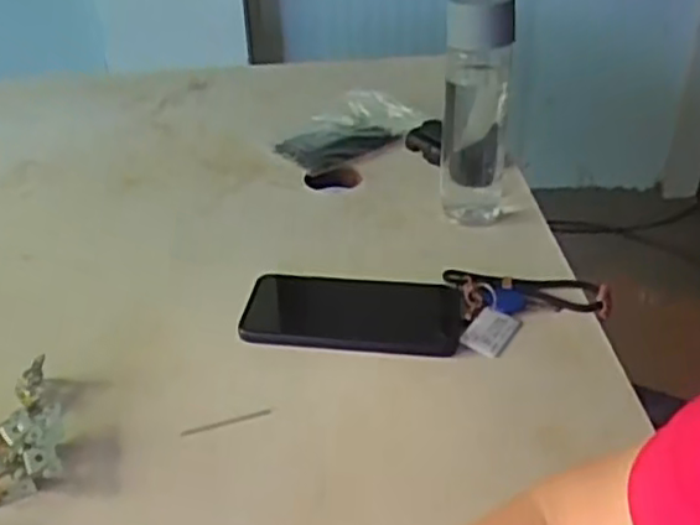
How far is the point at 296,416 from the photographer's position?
55.0cm

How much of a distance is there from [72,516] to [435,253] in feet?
1.353

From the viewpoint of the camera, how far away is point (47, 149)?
2.710 feet

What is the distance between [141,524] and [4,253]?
325 millimetres

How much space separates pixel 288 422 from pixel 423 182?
366 mm

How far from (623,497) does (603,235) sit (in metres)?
2.027

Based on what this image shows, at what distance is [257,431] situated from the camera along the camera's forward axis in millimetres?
537

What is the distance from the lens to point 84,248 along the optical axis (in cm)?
66.9

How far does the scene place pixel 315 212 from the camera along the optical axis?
78.9 centimetres

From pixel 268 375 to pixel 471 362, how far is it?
14.9 cm

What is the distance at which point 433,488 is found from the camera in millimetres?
501

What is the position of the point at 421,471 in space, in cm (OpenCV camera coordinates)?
(4.5, 13.2, 50.8)

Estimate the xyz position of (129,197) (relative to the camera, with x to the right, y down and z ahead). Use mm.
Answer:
(-227, -67, 824)

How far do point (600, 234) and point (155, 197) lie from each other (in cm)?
172.4

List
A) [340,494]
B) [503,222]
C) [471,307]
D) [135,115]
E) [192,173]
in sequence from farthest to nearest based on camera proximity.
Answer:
[135,115] > [192,173] > [503,222] > [471,307] > [340,494]

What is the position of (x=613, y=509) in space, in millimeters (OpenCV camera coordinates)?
(117, 110, 357)

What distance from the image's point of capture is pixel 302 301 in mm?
673

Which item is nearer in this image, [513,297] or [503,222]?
[513,297]

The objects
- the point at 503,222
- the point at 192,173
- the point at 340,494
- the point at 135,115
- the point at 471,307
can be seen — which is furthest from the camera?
the point at 135,115

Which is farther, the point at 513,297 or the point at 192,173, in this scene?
the point at 192,173

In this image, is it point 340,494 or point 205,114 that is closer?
point 340,494

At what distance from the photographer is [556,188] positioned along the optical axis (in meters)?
2.295

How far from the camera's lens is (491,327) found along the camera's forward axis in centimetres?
62.2
